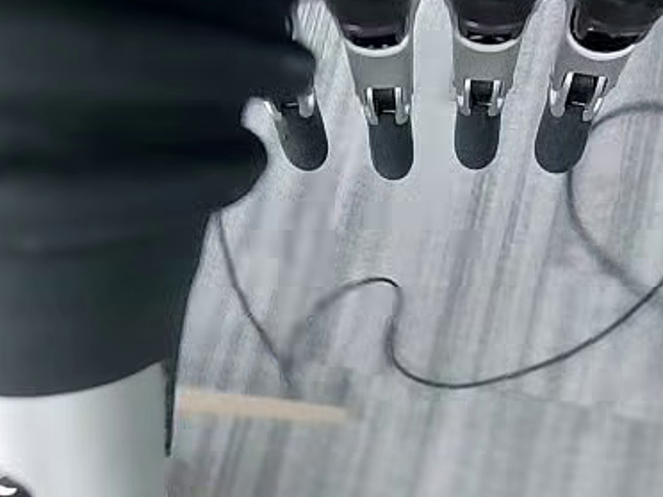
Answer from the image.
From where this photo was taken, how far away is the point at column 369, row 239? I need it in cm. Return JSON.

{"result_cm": 77.1}

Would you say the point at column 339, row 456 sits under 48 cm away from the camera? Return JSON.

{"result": false}

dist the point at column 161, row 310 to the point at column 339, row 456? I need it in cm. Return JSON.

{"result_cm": 68.5}

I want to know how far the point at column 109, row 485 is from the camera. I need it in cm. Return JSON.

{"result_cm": 6.8}

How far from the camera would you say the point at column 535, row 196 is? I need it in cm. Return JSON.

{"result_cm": 67.8}

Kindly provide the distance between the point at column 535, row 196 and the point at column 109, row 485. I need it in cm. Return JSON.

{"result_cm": 67.5}

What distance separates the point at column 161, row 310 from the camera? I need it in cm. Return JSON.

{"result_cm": 6.4}

